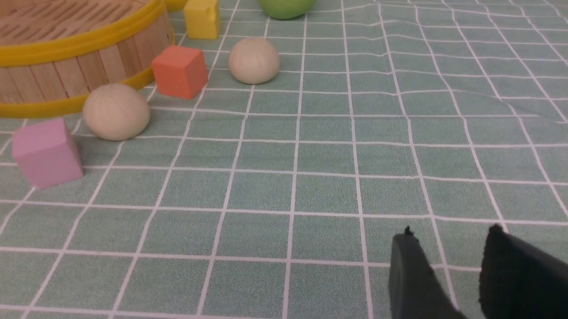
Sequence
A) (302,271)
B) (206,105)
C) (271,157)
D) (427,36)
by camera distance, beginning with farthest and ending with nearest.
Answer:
(427,36) → (206,105) → (271,157) → (302,271)

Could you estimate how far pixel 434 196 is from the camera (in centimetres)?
30.2

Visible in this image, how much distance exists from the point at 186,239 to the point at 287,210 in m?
0.075

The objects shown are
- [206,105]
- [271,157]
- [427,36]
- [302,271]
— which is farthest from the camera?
[427,36]

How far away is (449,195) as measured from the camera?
302 millimetres

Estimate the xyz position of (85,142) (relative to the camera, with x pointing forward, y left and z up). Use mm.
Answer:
(374, 191, 22)

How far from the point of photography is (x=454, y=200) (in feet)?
0.983

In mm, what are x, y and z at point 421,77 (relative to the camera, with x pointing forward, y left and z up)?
(416, -133, 92)

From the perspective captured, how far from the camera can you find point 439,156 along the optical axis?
0.332 meters

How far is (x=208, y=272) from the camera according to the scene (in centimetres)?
26.8

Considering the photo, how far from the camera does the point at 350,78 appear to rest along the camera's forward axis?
0.415m

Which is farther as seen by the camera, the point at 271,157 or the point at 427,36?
the point at 427,36

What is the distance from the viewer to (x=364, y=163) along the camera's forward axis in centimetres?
32.7

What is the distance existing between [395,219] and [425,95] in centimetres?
15.6

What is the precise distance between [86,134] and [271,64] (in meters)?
0.193

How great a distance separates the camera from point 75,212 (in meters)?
0.315

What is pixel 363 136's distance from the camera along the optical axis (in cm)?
34.8

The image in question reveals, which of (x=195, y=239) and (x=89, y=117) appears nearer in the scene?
(x=195, y=239)

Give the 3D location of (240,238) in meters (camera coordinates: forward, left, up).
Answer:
(0.284, 0.037, -0.051)

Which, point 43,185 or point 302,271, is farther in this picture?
point 43,185

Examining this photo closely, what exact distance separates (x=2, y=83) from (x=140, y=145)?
14.5cm

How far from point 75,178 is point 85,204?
3.6 centimetres

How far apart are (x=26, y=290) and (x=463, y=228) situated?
11.80 inches
